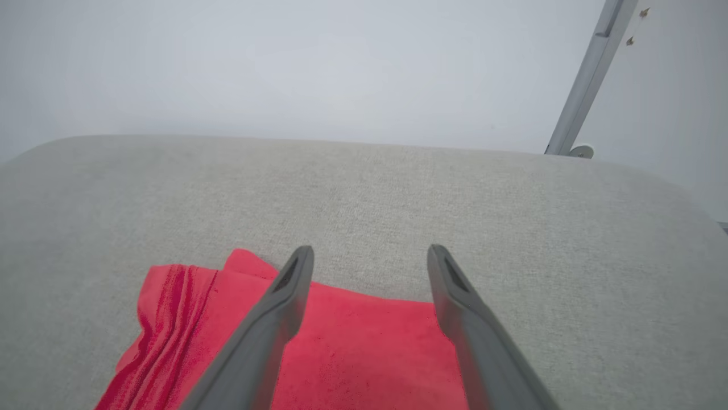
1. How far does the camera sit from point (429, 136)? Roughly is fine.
54 centimeters
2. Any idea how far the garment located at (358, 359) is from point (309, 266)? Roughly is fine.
10 centimeters
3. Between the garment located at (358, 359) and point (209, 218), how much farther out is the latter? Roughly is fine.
13 centimeters
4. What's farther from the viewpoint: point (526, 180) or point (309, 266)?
Point (526, 180)
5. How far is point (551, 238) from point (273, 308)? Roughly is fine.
25 centimeters
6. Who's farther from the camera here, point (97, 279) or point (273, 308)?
Point (97, 279)
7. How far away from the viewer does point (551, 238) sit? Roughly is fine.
24 centimeters
